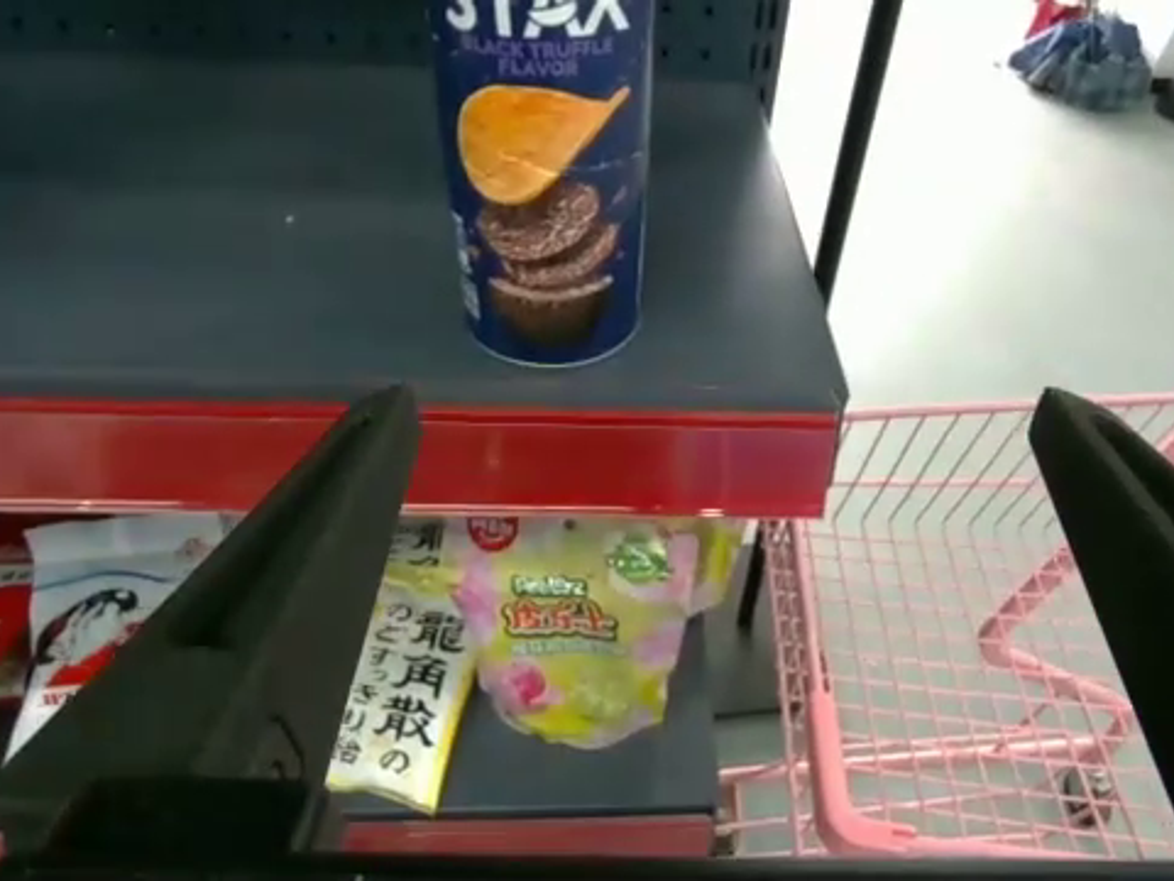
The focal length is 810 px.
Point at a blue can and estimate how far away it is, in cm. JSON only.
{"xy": [541, 59], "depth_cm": 21.0}
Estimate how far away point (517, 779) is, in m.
0.591
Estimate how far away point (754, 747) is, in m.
1.119
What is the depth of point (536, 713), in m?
0.587
